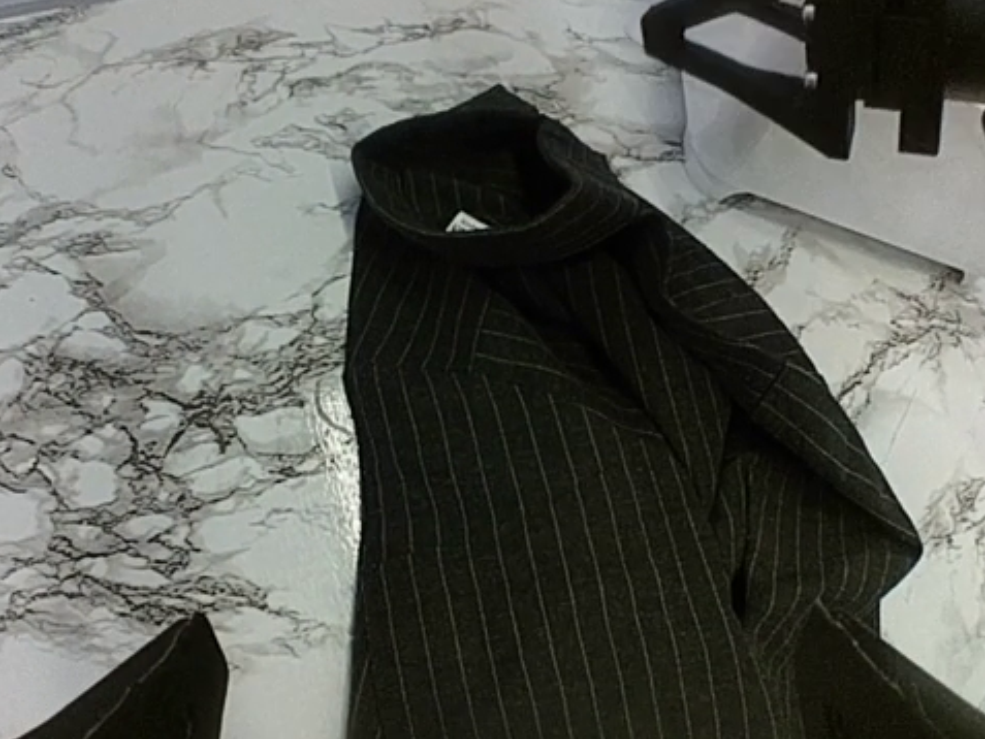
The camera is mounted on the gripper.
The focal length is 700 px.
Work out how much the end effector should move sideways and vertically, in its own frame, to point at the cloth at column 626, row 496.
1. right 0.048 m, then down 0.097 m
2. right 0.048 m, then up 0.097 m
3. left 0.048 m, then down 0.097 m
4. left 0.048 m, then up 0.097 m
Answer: 1
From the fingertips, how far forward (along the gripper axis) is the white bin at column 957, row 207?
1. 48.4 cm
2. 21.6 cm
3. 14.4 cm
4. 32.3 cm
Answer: 4
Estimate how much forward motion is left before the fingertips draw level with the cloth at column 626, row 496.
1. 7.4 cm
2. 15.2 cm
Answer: 2
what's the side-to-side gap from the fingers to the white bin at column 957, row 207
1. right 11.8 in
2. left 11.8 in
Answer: 1
